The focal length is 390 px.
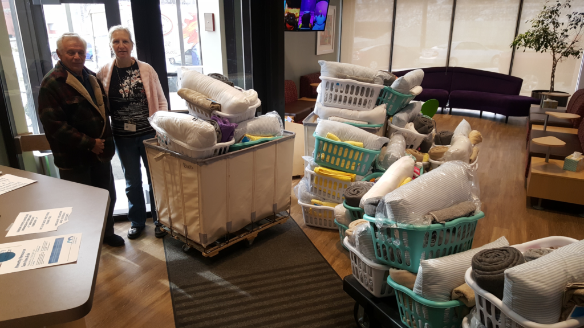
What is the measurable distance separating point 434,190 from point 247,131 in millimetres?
1343

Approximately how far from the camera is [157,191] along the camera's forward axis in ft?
8.73

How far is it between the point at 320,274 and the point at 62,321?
1.68m

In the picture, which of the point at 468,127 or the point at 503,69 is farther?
the point at 503,69

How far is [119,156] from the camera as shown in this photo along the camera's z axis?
2760 mm

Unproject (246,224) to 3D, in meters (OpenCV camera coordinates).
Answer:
(-0.32, 0.42, 2.73)

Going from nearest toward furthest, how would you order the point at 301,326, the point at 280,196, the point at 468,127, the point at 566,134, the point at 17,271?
the point at 17,271
the point at 301,326
the point at 280,196
the point at 468,127
the point at 566,134

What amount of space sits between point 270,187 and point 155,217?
1.01 metres

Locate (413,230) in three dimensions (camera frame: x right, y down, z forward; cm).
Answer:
(51, 28, 164)

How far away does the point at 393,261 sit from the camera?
1.79 m

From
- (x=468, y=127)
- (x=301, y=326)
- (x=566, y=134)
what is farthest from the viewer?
(x=566, y=134)

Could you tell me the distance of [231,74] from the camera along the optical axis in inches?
137

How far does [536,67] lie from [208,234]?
7407 mm

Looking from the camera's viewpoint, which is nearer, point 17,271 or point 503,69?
point 17,271

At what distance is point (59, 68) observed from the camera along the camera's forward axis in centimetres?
231

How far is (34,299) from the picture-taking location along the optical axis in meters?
1.08

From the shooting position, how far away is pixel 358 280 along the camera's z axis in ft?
6.63

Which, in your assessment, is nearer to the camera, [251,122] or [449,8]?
[251,122]

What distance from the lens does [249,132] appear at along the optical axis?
2.65m

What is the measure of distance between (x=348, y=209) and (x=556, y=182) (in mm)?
2016

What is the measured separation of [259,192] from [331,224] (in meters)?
0.66

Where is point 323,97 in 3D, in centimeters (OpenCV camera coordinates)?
(25, -54, 317)

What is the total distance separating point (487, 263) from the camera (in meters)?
1.41
